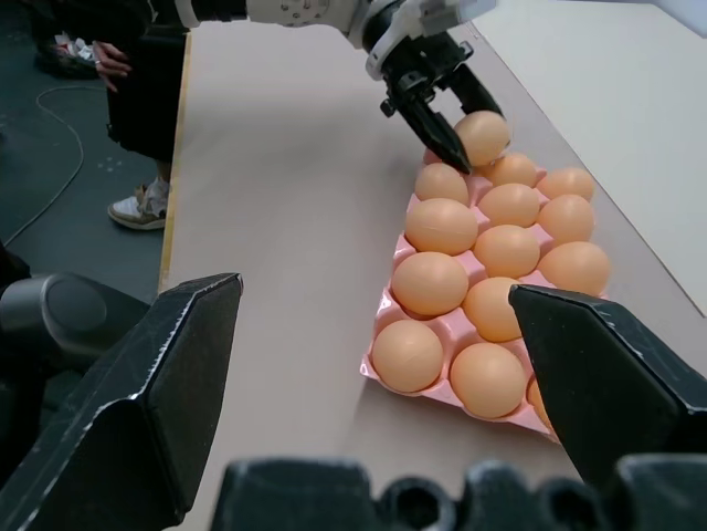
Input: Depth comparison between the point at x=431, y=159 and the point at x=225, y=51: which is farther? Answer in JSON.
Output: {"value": "point at x=225, y=51"}
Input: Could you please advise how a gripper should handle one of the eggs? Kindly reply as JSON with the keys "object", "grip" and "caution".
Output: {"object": "egg", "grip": "close gently around the sides and lift slowly straight up", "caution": "the shell may crack if squeezed too hard or knocked against its neighbours"}
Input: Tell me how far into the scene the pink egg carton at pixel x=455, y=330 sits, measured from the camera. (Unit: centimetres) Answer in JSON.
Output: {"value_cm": 25.4}
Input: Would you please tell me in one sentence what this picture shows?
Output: A robot arm with a black gripper is reaching for an egg in a pink tray of brown eggs on a table, with another gripper's dark jaws in the foreground and part of a person at the left.
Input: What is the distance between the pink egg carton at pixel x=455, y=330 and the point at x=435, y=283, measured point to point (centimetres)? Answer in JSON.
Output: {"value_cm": 2.9}
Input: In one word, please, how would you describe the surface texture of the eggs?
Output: Smooth
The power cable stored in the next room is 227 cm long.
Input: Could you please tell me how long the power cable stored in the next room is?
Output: It is 227 cm long.
